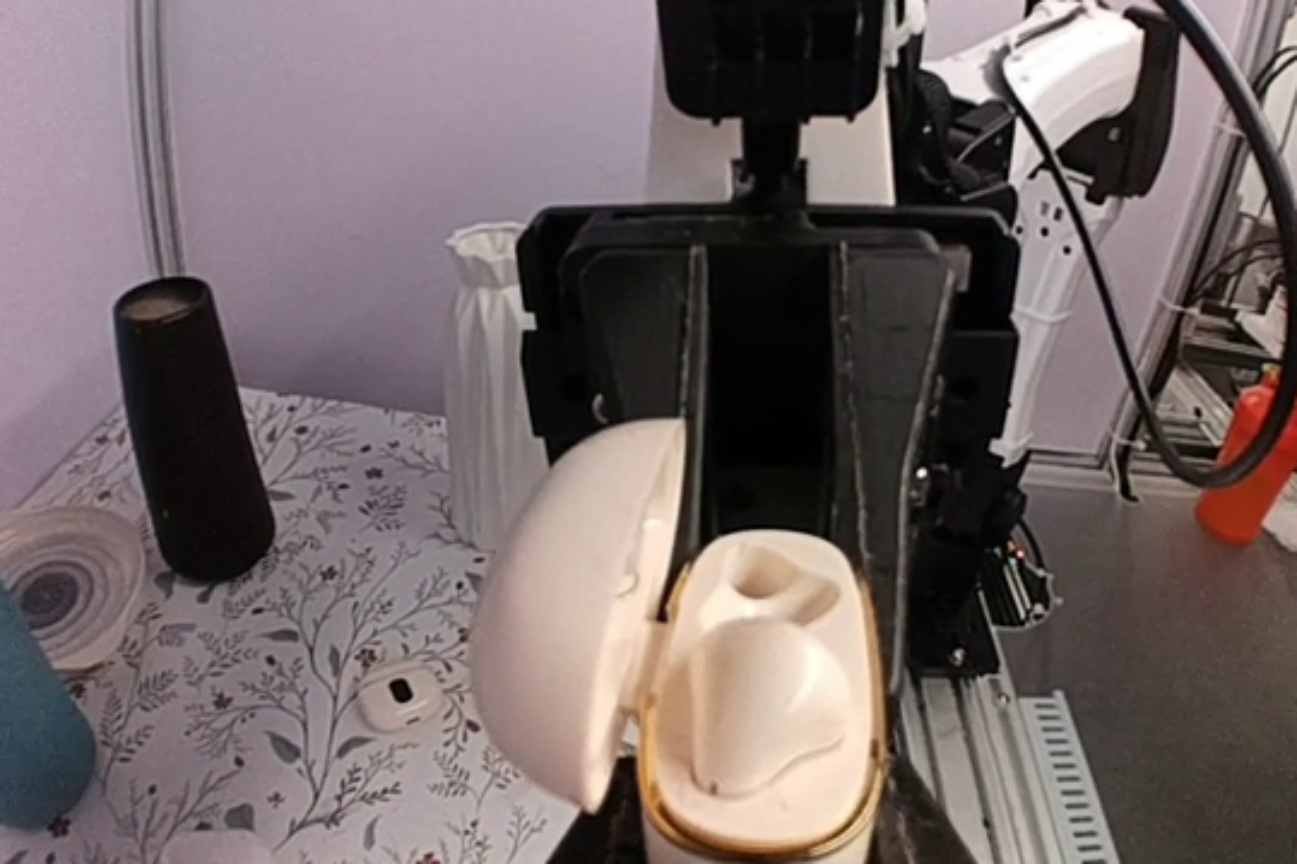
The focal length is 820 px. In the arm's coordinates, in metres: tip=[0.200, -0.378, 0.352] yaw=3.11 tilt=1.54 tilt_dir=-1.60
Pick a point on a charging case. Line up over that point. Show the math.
Charging case: pixel (747, 677)
Spot straight below the gripper: (760, 787)
Gap right in the picture ~ -0.007 m
Gap up in the picture ~ -0.013 m (as if seen from straight overhead; perspective puts the point's pixel above the landing spot)
Picture right, in the arm's axes = (cos(yaw), sin(yaw)) = (cos(3.11), sin(3.11)) = (-1.000, 0.032)
Picture up, in the arm's axes = (-sin(yaw), cos(yaw)) = (-0.032, -1.000)
Move = gap right * picture right + gap up * picture up = -0.007 * (-1.000, 0.032) + (-0.013) * (-0.032, -1.000) = (0.007, 0.013) m
New position = tip + move = (0.200, -0.378) + (0.007, 0.013) = (0.207, -0.365) m
Distance to move = sqrt(0.007**2 + 0.013**2) = 0.015 m
Lined up before the move (within 0.02 m)? 0.015 < 0.02, so yes
